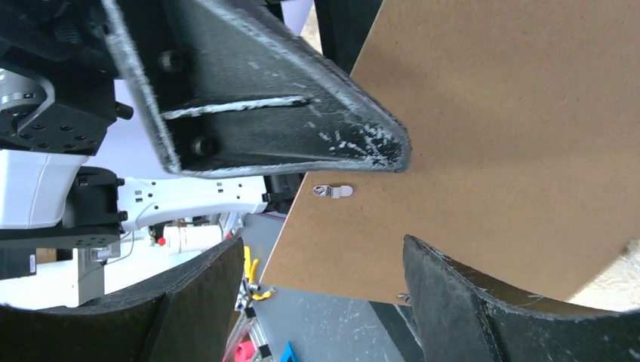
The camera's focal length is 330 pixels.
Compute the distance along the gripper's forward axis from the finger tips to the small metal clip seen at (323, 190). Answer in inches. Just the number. 2.1
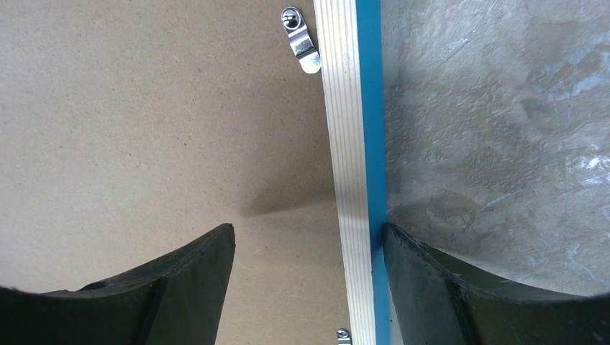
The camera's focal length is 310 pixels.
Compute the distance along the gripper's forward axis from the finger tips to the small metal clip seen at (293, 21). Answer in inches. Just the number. 2.0
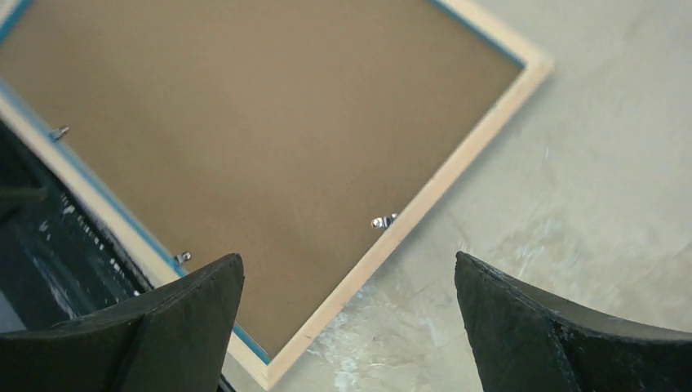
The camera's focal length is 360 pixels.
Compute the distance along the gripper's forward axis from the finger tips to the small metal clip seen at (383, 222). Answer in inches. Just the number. 4.1
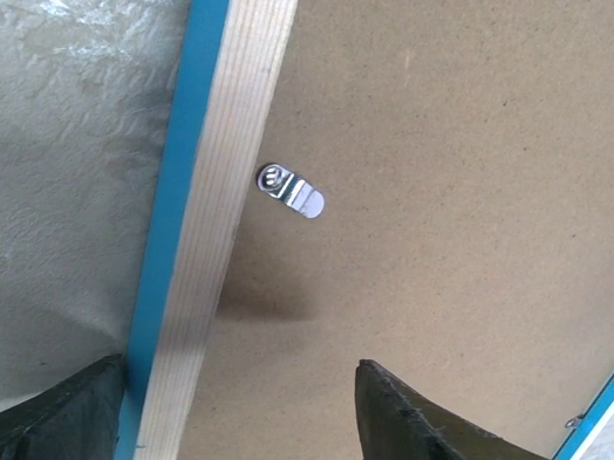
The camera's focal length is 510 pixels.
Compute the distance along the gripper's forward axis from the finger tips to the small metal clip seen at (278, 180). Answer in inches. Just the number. 1.3
